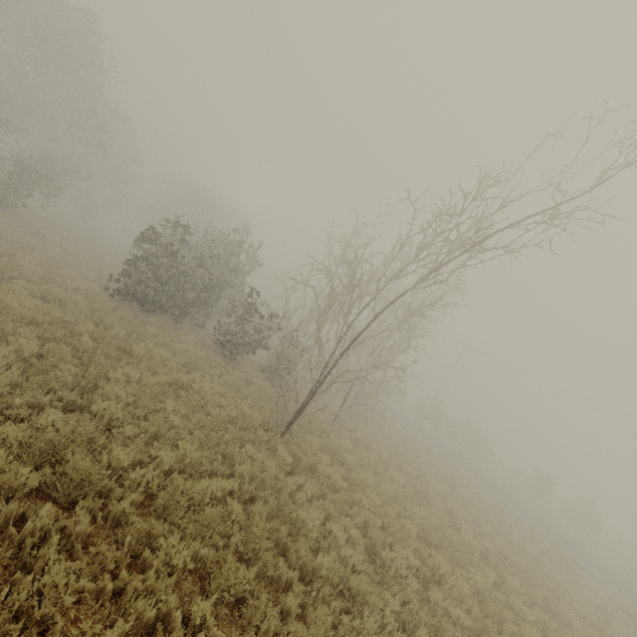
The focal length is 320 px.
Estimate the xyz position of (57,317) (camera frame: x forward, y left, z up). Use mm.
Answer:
(9594, 7870, 45)

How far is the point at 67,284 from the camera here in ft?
42.3

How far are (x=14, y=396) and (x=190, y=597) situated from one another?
185 inches

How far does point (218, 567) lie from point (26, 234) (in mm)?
22652

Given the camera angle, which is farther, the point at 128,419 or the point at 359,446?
the point at 359,446

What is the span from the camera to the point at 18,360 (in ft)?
21.8

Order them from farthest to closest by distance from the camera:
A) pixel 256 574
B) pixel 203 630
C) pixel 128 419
pixel 128 419 → pixel 256 574 → pixel 203 630

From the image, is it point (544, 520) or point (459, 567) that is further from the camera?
point (544, 520)

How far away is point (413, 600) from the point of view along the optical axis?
6406mm

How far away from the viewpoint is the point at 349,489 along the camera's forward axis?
31.1 feet

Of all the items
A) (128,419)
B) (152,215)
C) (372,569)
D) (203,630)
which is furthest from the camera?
(152,215)

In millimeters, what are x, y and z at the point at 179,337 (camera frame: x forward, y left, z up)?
(15273, 6658, -931)

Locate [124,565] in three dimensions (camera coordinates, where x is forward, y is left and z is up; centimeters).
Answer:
(416, 253, -323)

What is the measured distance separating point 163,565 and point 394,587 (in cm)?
461

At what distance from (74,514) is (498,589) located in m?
11.2

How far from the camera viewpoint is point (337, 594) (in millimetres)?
5805

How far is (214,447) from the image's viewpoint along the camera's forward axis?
7.33 metres

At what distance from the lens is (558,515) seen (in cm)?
2614

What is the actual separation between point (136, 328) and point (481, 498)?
19392 mm

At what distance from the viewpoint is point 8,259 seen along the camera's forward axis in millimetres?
11844

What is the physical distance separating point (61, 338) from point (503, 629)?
12.5 meters
